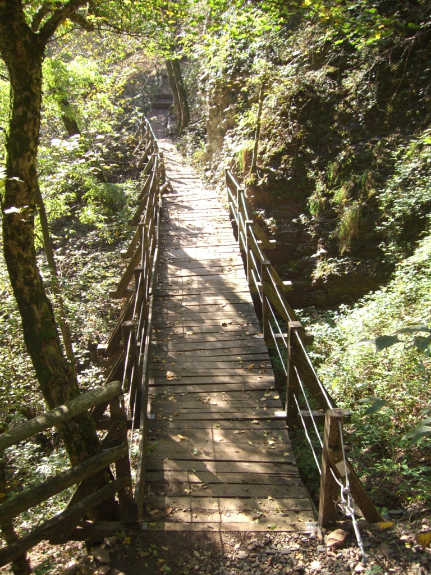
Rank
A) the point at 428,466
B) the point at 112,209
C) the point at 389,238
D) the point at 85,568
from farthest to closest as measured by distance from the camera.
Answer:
the point at 112,209 > the point at 389,238 > the point at 428,466 > the point at 85,568

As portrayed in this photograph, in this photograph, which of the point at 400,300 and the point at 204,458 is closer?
the point at 204,458

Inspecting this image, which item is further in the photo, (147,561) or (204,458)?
(204,458)

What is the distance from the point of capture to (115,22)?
8.32m

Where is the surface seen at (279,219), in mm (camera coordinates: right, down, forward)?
(1541, -1622, 9773)

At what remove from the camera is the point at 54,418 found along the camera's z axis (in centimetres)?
290

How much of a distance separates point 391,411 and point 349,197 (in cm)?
547

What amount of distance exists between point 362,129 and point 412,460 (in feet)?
25.1

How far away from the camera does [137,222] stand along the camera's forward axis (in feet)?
29.3

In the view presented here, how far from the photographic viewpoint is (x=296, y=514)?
141 inches

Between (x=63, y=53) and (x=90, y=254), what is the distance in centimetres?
962

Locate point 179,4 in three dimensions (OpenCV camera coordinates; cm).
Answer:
(-67, -531, 766)

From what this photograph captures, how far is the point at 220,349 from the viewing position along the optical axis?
597 cm

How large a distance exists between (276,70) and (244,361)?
8.82 metres

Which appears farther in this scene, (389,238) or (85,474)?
(389,238)

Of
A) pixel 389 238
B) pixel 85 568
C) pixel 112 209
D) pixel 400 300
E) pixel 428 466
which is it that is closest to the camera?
pixel 85 568

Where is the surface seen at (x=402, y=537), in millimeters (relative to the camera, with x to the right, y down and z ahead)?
(1303, 1740, 2836)

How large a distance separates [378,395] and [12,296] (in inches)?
287

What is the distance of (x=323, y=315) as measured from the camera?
28.1 feet

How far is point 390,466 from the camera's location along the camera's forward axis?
3.92 metres

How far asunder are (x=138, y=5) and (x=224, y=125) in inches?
273

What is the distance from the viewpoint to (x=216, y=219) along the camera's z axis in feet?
34.8

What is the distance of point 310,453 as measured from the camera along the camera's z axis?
505 cm
